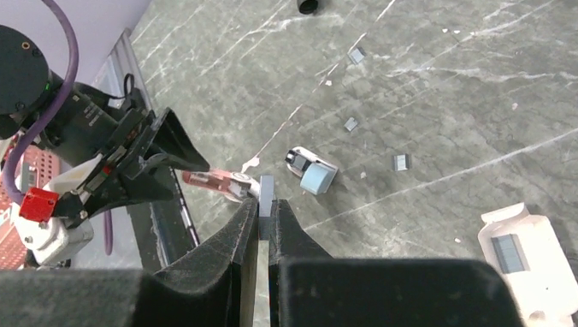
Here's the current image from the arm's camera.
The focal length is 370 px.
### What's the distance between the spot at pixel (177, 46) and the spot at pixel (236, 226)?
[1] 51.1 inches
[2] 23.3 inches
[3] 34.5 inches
[2] 23.3 inches

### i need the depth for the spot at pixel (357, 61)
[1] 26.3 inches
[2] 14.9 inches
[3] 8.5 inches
[2] 14.9 inches

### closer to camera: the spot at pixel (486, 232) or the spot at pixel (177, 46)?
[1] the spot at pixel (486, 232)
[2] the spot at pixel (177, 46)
[1] the spot at pixel (486, 232)

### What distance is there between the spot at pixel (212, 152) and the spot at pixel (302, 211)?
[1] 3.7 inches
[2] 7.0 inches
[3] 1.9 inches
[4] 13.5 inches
[2] 7.0 inches

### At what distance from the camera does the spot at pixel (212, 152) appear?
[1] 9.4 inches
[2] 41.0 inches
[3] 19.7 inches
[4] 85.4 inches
[3] 19.7 inches

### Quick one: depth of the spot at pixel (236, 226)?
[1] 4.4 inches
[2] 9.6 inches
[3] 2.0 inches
[1] 4.4 inches

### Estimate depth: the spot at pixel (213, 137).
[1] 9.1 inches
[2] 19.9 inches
[2] 19.9 inches

